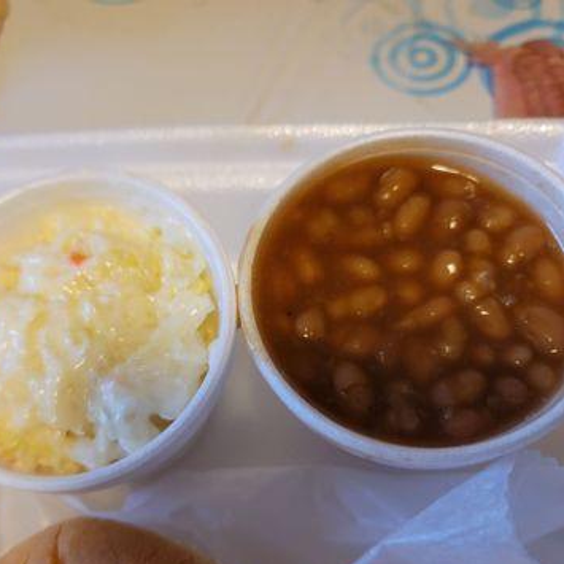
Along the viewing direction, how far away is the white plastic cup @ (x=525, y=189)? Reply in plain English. I'd say 29.6 cm.
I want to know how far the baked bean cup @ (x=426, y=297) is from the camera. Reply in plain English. Approximately 28.8 cm.
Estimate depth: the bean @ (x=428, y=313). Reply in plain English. Approximately 28.6 cm.
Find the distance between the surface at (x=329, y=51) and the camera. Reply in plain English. The camera is 40.5 cm from the surface at (x=329, y=51).
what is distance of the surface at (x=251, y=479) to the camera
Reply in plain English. About 30.2 cm from the camera.
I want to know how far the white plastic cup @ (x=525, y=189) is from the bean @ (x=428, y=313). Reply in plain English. It comes to 4.2 cm.
